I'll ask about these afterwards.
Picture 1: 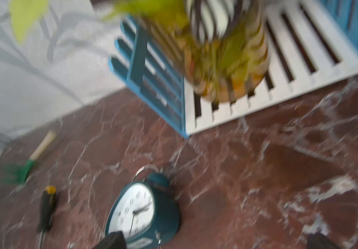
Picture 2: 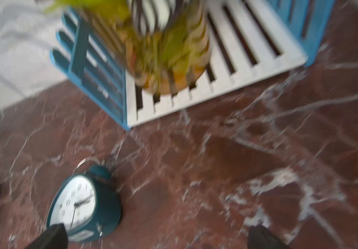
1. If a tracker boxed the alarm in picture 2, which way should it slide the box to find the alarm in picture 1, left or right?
Right.
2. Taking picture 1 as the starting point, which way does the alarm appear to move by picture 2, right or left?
Left.
